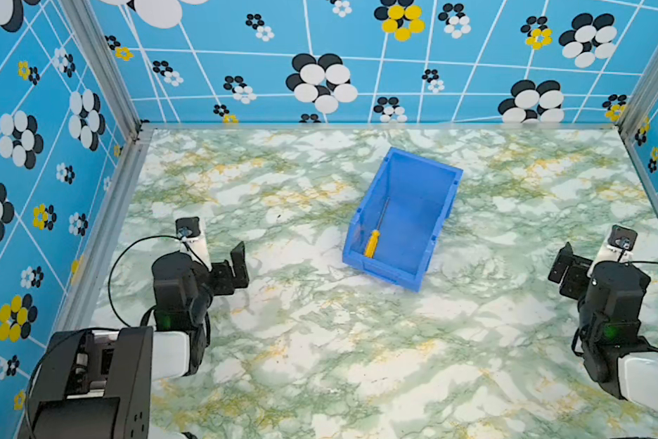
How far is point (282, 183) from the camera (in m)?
1.13
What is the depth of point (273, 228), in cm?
105.0
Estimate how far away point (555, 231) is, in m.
1.04
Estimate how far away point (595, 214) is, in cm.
106.4
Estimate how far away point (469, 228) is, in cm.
104.7
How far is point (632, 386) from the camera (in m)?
0.62
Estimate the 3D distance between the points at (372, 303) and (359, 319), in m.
0.04
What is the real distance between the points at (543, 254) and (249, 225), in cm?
58.6
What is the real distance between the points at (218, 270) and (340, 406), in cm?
29.5
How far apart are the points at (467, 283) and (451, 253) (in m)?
0.07
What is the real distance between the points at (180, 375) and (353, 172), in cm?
59.7
